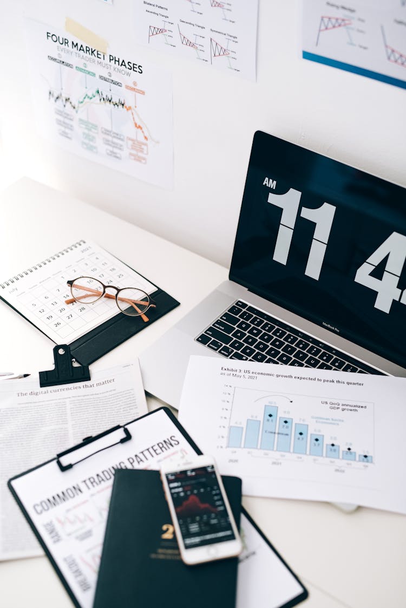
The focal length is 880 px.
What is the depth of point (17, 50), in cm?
143.2
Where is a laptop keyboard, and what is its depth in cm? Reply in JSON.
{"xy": [273, 342], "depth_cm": 123.7}
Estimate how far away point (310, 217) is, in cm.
119.7
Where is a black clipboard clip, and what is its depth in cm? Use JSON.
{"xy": [89, 448], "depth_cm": 110.6}
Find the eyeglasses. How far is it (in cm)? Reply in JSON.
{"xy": [122, 296], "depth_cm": 131.9}
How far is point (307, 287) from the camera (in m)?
1.248
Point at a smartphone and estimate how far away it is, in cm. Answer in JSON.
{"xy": [201, 511], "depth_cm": 102.9}
